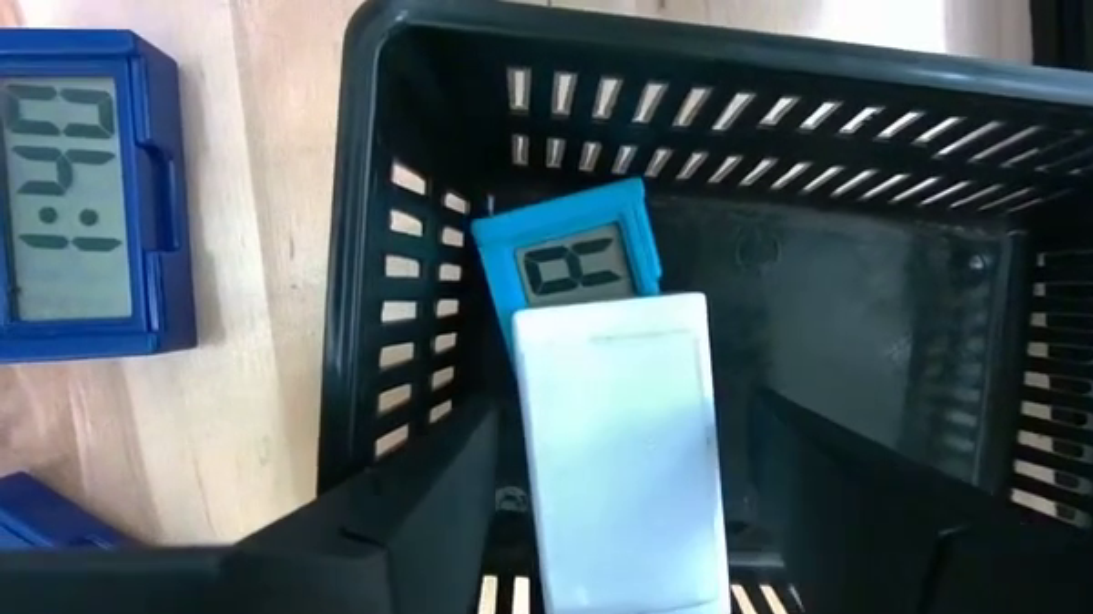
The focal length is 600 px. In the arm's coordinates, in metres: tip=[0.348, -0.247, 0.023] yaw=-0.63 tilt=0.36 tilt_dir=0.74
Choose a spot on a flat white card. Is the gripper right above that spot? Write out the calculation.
Flat white card: pixel (618, 463)
Going straight down, the gripper lands at: (637, 427)
Offset right in the picture ≈ -0.004 m
Offset up in the picture ≈ -0.004 m
Picture right, in the arm's axes = (cos(yaw), sin(yaw)) = (cos(-0.63), sin(-0.63)) = (0.808, -0.589)
Picture up, in the arm's axes = (-sin(yaw), cos(yaw)) = (0.589, 0.808)
Move = offset right × picture right + offset up × picture up = -0.004 × (0.808, -0.589) + (-0.004) × (0.589, 0.808) = (-0.006, -0.001) m
Target = tip + move = (0.348, -0.247) + (-0.006, -0.001) = (0.342, -0.248) m
Length of the move = √((-0.006)² + (-0.001)²) = 0.006 m
Lined up (within 0.02 m)? 0.006 < 0.02, so yes
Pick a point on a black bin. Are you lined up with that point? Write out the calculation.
Black bin: pixel (875, 274)
Going straight down, the gripper lands at: (637, 427)
Offset right in the picture ≈ 0.061 m
Offset up in the picture ≈ 0.031 m
Picture right, in the arm's axes = (cos(yaw), sin(yaw)) = (cos(-0.63), sin(-0.63)) = (0.808, -0.589)
Picture up, in the arm's axes = (-sin(yaw), cos(yaw)) = (0.589, 0.808)
Move = offset right × picture right + offset up × picture up = 0.061 × (0.808, -0.589) + 0.031 × (0.589, 0.808) = (0.068, -0.011) m
Target = tip + move = (0.348, -0.247) + (0.068, -0.011) = (0.416, -0.258) m
Length of the move = √(0.068² + (-0.011)²) = 0.069 m
Lined up (within 0.02 m)? 0.069 ≥ 0.02, so no
